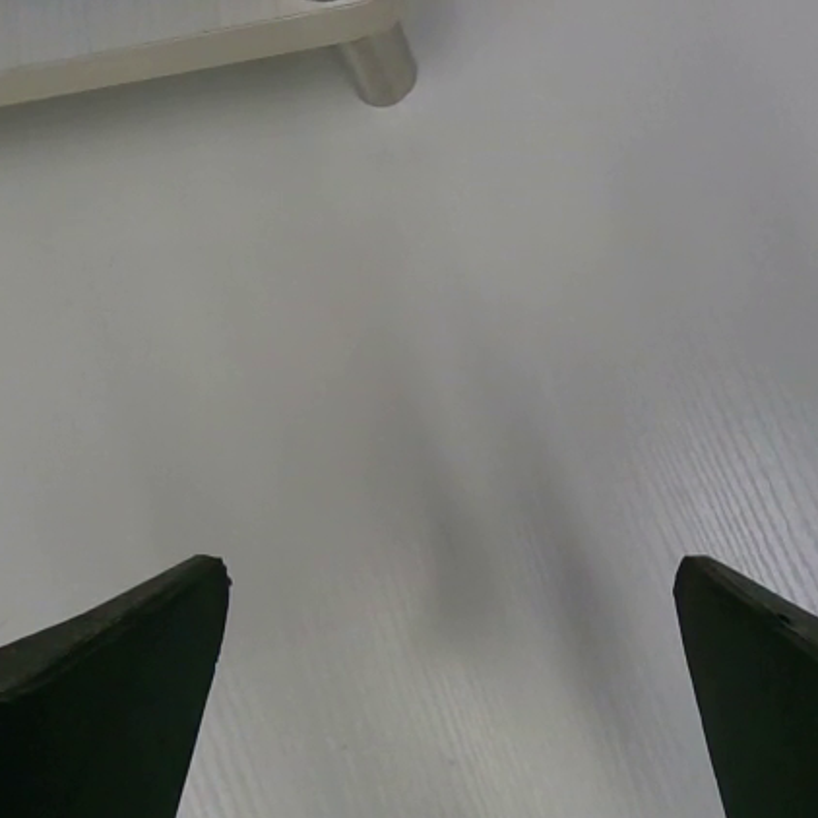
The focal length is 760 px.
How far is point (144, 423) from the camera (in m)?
0.285
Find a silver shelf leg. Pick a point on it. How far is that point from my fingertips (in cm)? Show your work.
Where the fingertips would meet: pixel (449, 571), depth ~ 14.9 cm
Silver shelf leg: pixel (380, 62), depth ~ 25.4 cm
Forward = object depth - fingertip depth = 25.4 - 14.9 = 10.5 cm
Right of the fingertips ~ -2.6 cm
Down from the fingertips ~ -15.6 cm
Distance = sqrt(forward**2 + right**2 + down**2) = sqrt(10.5**2 + (-2.6)**2 + (-15.6)**2) = 19.0 cm
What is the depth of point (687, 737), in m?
0.249
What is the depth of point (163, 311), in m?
0.287
